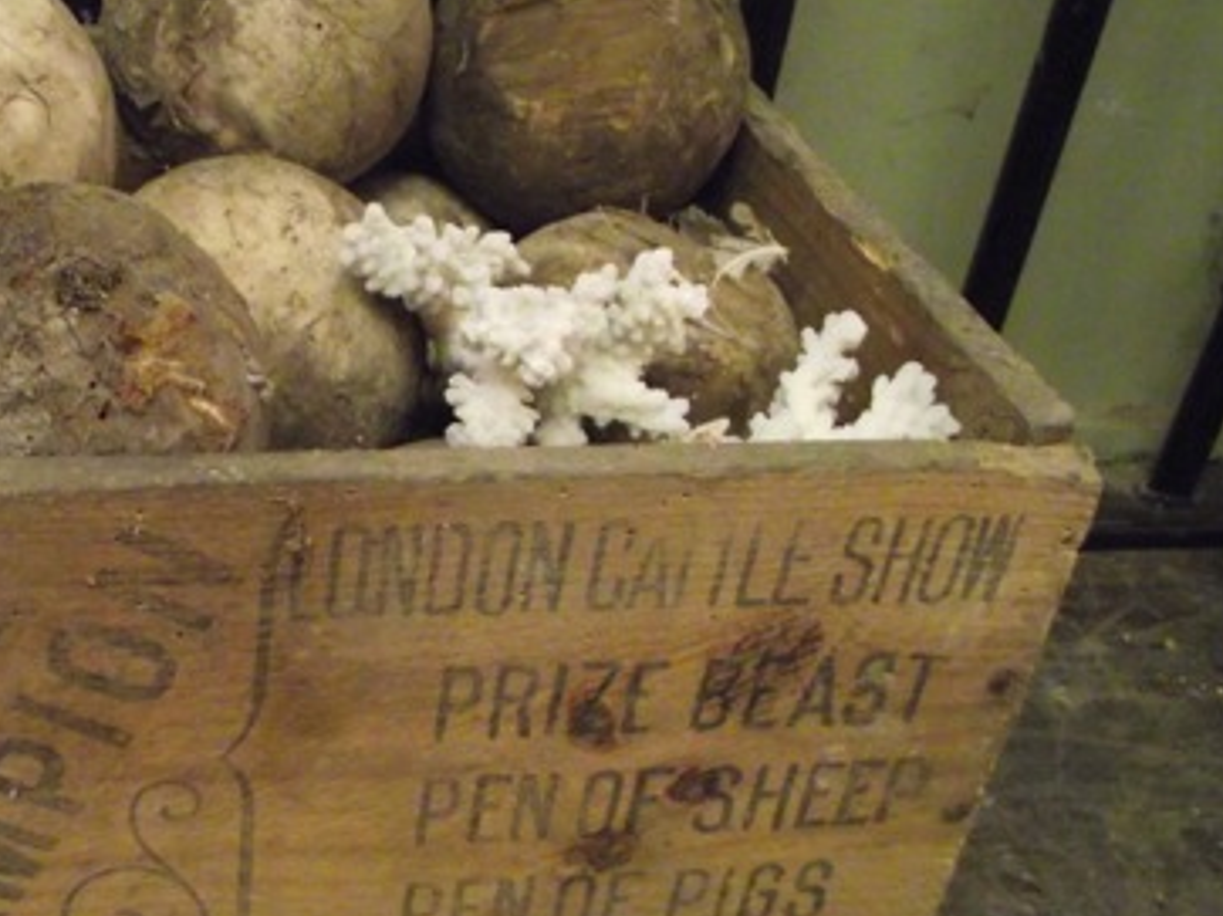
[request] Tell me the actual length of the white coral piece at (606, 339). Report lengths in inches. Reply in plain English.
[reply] The maximum extent of the white coral piece at (606, 339) is roughly 7.9 inches.
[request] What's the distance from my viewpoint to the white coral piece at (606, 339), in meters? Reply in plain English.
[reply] The depth of the white coral piece at (606, 339) is 0.798 meters.
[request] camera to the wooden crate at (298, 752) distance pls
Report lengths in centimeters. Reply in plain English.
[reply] The z-distance from the camera to the wooden crate at (298, 752) is 74.1 centimeters.
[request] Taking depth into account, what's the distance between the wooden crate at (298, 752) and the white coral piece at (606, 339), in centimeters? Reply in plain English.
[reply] A string stretched from the wooden crate at (298, 752) to the white coral piece at (606, 339) would measure 16.8 centimeters.
